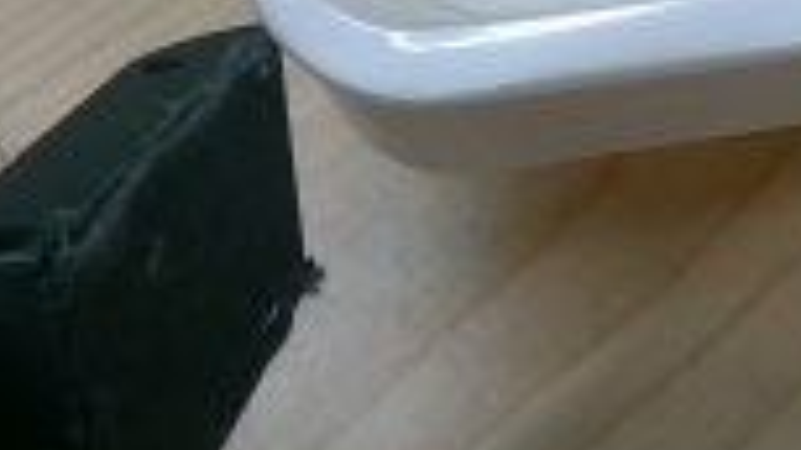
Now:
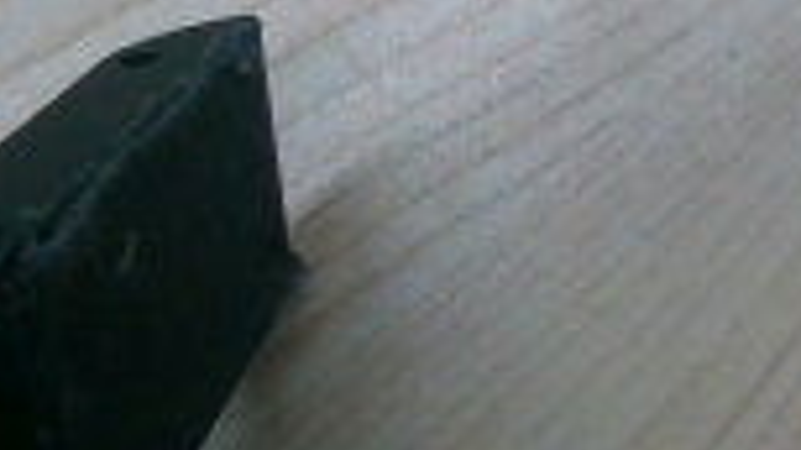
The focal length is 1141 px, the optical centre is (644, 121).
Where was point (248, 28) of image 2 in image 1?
on the gripper
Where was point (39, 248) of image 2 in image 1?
on the gripper
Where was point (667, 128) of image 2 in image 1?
out of view
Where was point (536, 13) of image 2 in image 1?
out of view
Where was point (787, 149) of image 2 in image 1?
out of view
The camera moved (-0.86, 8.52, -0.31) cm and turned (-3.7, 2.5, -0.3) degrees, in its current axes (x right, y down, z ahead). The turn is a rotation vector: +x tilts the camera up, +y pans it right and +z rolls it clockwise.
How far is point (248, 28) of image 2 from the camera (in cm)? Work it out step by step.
In image 1: it moves with the camera, so can't triangulate
Depth by eye ≈ 8.5 cm
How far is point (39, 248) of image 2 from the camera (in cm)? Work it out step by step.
In image 1: it moves with the camera, so can't triangulate
Depth by eye ≈ 5.9 cm
